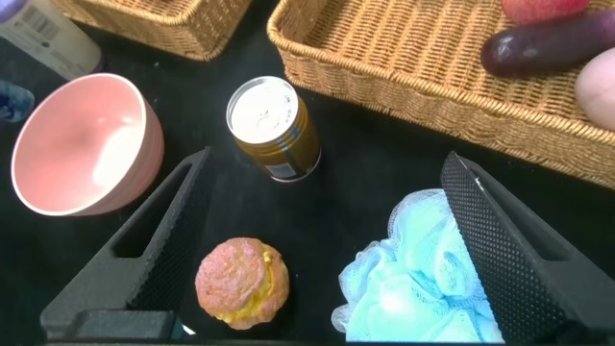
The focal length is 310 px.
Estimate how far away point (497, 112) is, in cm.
23.1
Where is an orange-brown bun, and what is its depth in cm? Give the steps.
Position in the image: (242, 275)
Edges: (204, 259), (282, 305)
Size in pixels = sqrt((282 - 204)^2 + (305 - 259)^2) = 91 px
Actual size: about 7.6 cm
Depth = focal length * actual size / size in pixels = 310 * 7.6 / 91 = 25.9 cm
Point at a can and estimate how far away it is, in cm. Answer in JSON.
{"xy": [267, 115], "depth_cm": 24.5}
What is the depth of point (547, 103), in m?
0.282
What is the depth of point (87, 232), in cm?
34.9
